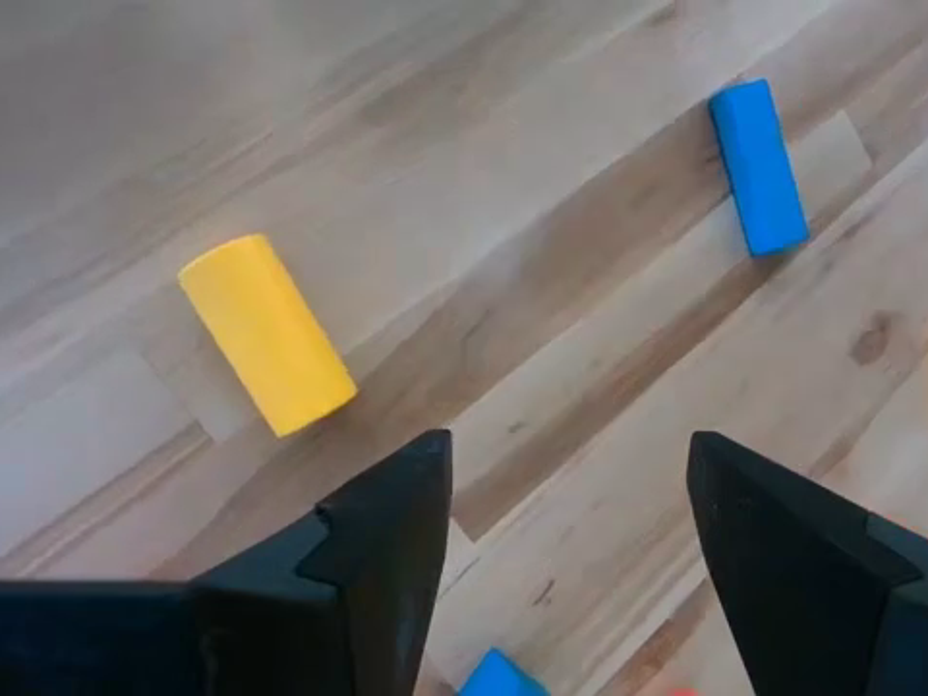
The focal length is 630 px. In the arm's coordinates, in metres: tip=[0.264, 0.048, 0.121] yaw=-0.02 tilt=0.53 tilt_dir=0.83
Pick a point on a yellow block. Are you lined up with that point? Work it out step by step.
Yellow block: pixel (238, 283)
Going straight down, the gripper lands at: (419, 418)
Offset right in the image ≈ -0.062 m
Offset up in the image ≈ 0.045 m
Image right, in the arm's axes = (cos(yaw), sin(yaw)) = (cos(-0.02), sin(-0.02)) = (1.000, -0.020)
Image up, in the arm's axes = (-sin(yaw), cos(yaw)) = (0.020, 1.000)
Move = offset right × image right + offset up × image up = -0.062 × (1.000, -0.020) + 0.045 × (0.020, 1.000) = (-0.061, 0.046) m
Goal = tip + move = (0.264, 0.048) + (-0.061, 0.046) = (0.203, 0.094) m
Distance to move = √((-0.061)² + 0.046²) = 0.076 m
Lined up (within 0.02 m)? 0.076 ≥ 0.02, so no
